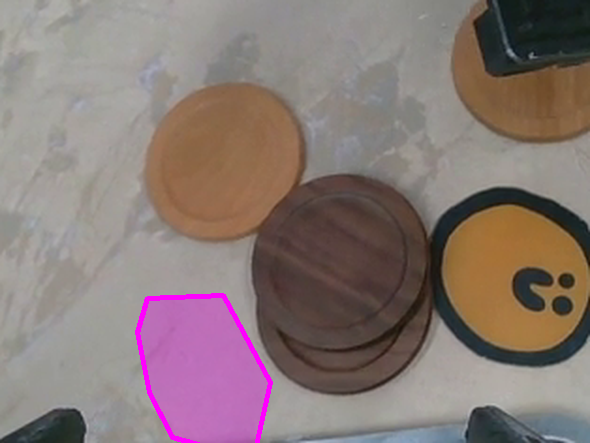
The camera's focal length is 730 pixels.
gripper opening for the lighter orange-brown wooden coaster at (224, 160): 9.3 cm.
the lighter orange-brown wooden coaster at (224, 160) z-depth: 39.8 cm.
